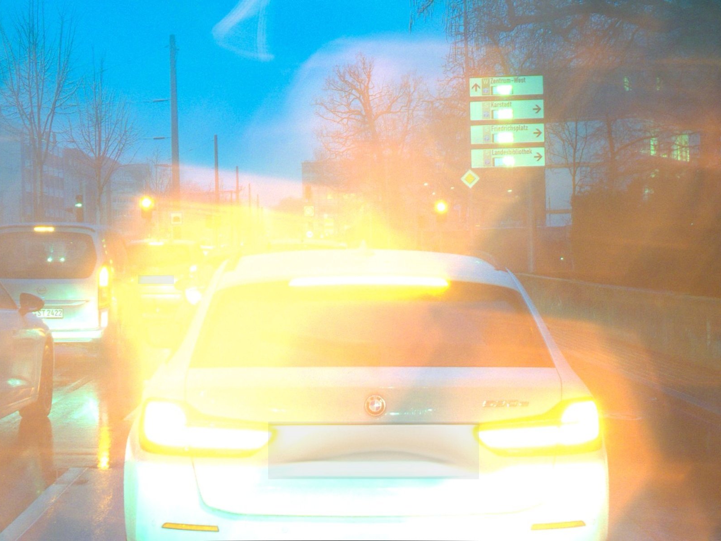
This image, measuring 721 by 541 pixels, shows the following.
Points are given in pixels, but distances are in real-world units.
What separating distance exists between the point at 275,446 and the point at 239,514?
0.25m

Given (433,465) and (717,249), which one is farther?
(717,249)

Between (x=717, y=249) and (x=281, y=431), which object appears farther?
(x=717, y=249)

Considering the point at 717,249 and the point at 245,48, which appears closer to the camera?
the point at 245,48

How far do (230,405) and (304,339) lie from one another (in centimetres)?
33

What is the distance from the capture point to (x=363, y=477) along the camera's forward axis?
16.9 feet

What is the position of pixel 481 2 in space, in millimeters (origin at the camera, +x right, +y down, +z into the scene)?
(2857, -6287, 36595)

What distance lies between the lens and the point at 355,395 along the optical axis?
5.18 m

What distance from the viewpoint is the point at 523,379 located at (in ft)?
17.0

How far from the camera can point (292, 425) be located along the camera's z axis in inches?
204

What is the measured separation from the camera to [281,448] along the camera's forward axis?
17.0ft

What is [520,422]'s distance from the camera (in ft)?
17.0

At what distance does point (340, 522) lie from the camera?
16.9 feet

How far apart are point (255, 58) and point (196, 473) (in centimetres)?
142

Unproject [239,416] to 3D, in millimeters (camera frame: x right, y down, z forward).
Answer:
(-404, 484, 5153)

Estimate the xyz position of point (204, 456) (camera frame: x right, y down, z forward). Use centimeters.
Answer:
(-52, 62, 519)

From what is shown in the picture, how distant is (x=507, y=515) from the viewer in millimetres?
5170

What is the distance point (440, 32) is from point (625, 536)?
32.0 metres

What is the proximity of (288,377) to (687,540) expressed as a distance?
1.42m

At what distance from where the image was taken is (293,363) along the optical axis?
5.20 meters

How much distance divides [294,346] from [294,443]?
12.7 inches
